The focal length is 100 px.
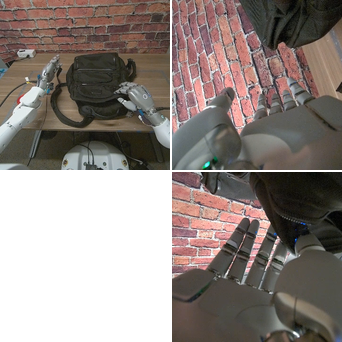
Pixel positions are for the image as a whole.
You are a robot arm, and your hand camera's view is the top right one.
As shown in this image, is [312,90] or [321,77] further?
[312,90]

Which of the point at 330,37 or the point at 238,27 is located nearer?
the point at 330,37

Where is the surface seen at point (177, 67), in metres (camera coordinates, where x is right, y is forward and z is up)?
(-0.519, 0.701, 0.103)

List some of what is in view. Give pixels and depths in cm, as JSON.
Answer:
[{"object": "backpack", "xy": [299, 23], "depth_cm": 16.9}]

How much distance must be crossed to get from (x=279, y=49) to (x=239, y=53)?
21.8 centimetres

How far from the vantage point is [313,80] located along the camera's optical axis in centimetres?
48.1

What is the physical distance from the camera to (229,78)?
59.5 centimetres

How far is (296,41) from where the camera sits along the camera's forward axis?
207 millimetres

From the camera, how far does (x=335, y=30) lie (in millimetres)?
230

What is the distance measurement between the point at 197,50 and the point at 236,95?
396 millimetres

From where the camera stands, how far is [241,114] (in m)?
0.552

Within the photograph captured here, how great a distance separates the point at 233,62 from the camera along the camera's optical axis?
1.940 ft

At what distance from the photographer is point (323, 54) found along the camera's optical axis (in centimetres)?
31.6

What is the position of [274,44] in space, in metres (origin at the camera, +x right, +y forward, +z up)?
(0.041, 0.250, 0.087)

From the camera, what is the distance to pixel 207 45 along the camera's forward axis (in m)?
0.666

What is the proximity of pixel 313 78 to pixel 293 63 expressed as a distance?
0.369ft

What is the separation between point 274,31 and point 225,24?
0.533 m

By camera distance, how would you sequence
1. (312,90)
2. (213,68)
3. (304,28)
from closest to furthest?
(304,28), (312,90), (213,68)
